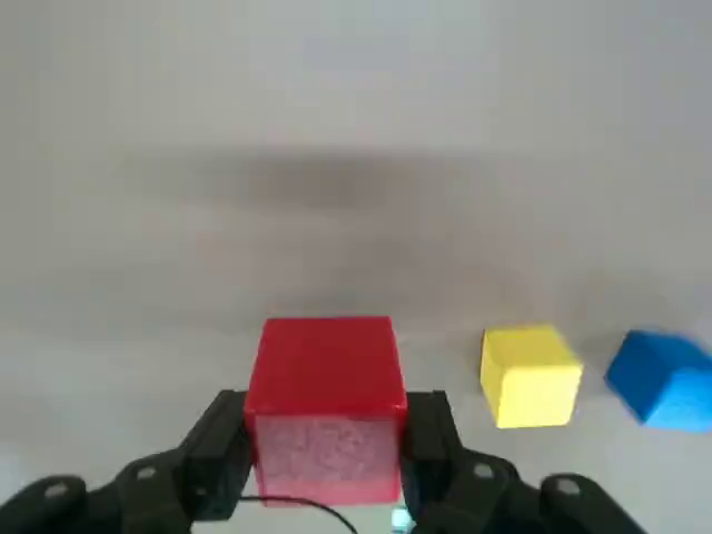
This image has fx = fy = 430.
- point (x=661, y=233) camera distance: 273 millimetres
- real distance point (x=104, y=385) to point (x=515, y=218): 312 millimetres
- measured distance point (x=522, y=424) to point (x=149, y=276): 258 millimetres
